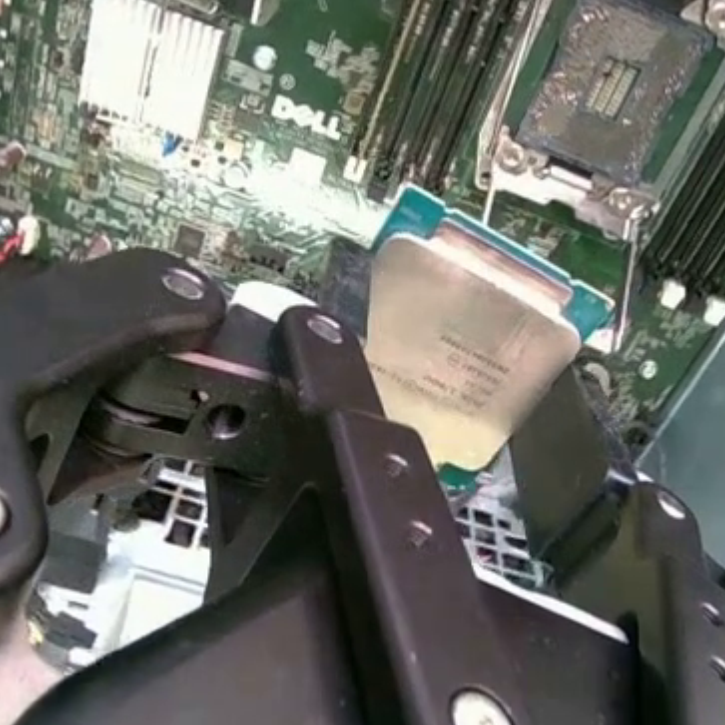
the finned silver heatsink seen at x=152, y=56 z-depth: 27.7 centimeters
the finned silver heatsink seen at x=152, y=56 - width: 4.4 centimeters
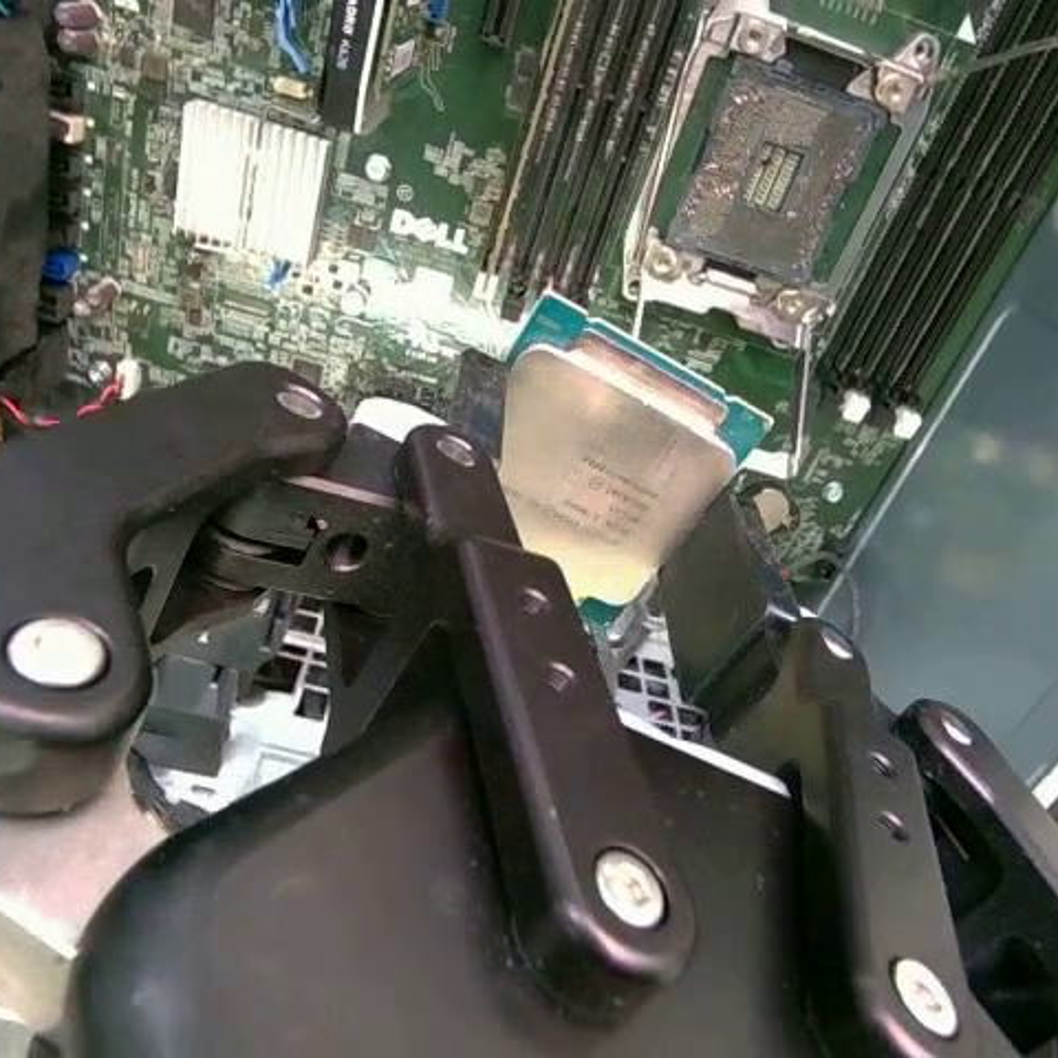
the finned silver heatsink seen at x=254, y=175 z-depth: 27.3 centimeters
